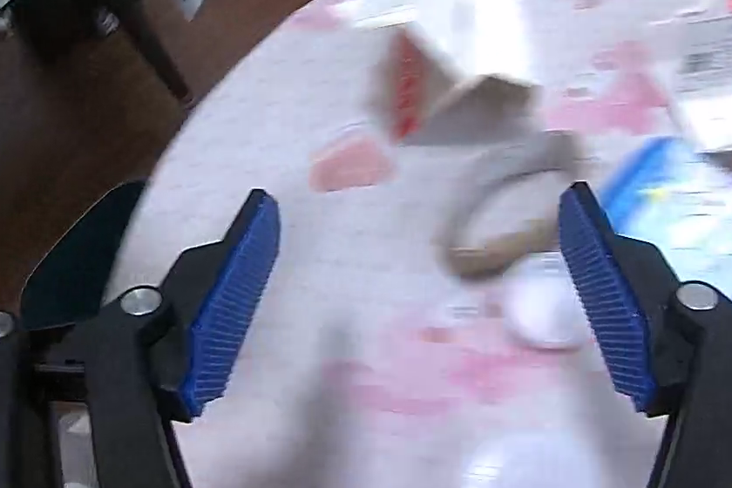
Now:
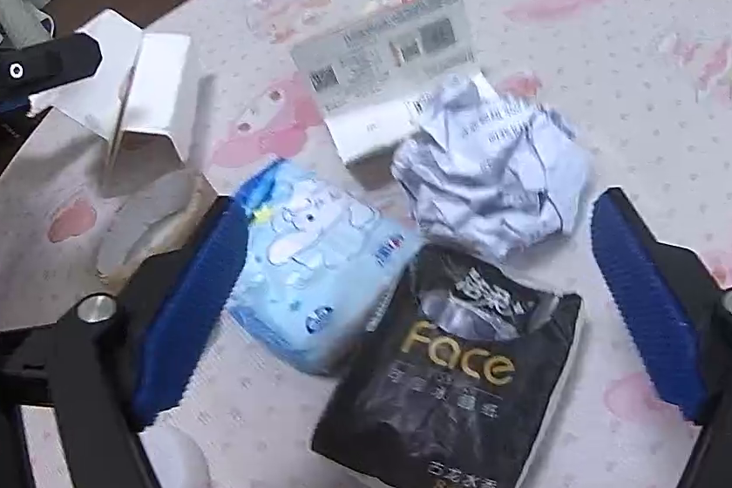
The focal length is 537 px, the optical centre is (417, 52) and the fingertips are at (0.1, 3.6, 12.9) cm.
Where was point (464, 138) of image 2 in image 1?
out of view
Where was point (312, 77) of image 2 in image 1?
[690, 57]
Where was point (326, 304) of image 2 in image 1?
out of view
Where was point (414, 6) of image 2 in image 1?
out of view
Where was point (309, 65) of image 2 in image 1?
[692, 45]
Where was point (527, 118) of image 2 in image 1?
out of view
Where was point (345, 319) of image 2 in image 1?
out of view
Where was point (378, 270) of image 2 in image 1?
out of view
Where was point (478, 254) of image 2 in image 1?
out of view
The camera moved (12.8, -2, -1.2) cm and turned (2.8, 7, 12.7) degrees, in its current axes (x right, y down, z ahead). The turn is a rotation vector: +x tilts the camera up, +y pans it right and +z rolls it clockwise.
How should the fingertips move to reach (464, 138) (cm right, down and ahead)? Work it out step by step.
Same point in image 1: out of view, so can't triangulate
Estimated depth ≈ 16.9 cm
Right of the camera = (x − centre x) × depth / focal length = (464 − 417) × 16.9 / 537 = 1.5 cm
Down from the camera = (y − centre y) × depth / focal length = (138 − 52) × 16.9 / 537 = 2.7 cm
Offset = (right, down, depth) − fingertips = (1.5, 2.7, 16.9) − (0.1, 3.6, 12.9) = (1.4, -0.9, 4.0) cm
Between the fingers? no
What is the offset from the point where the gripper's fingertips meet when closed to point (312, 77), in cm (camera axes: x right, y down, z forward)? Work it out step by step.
Same point in image 1: (690, 57)
Lens distortion: too large to triangulate
Estimated depth ≈ 22.2 cm
Right of the camera = (x − centre x) × depth / focal length = (312 − 417) × 22.2 / 537 = -4.3 cm
Down from the camera = (y − centre y) × depth / focal length = (77 − 52) × 22.2 / 537 = 1.0 cm
Offset = (right, down, depth) − fingertips = (-4.3, 1.0, 22.2) − (0.1, 3.6, 12.9) = (-4.4, -2.6, 9.3) cm
Between the fingers? no
